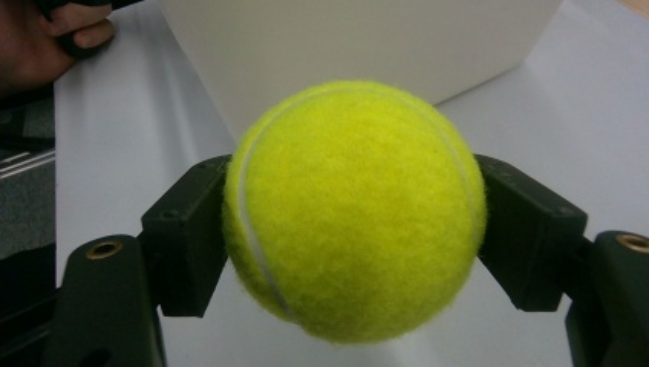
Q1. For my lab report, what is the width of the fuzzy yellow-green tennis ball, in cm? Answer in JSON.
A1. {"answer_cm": 6.5}

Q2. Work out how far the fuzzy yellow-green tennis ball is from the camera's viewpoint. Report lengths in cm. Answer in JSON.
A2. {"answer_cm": 7.2}

